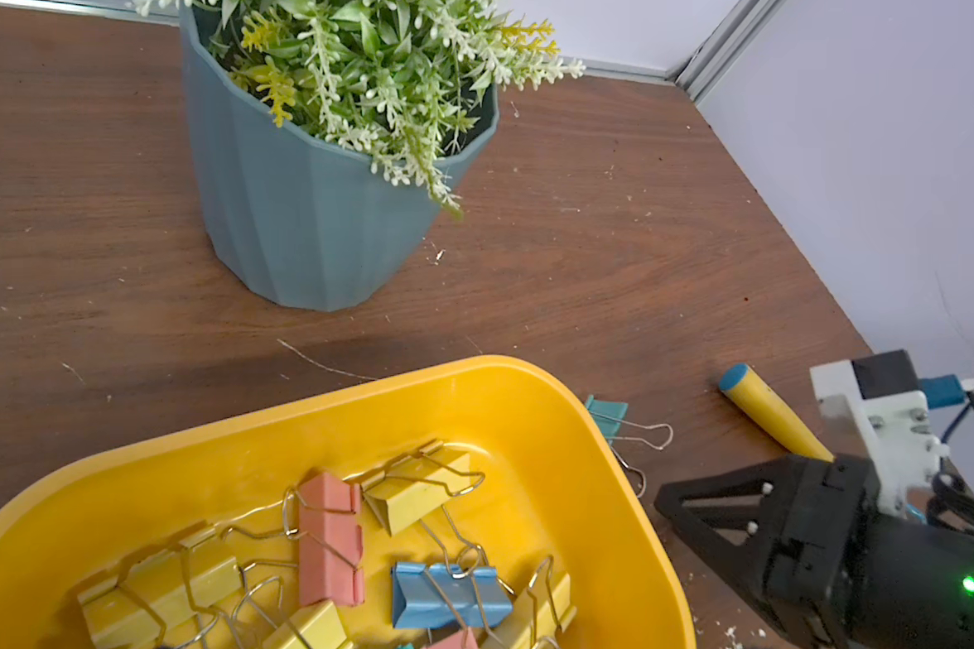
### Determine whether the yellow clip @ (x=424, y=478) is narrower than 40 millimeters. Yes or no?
Yes

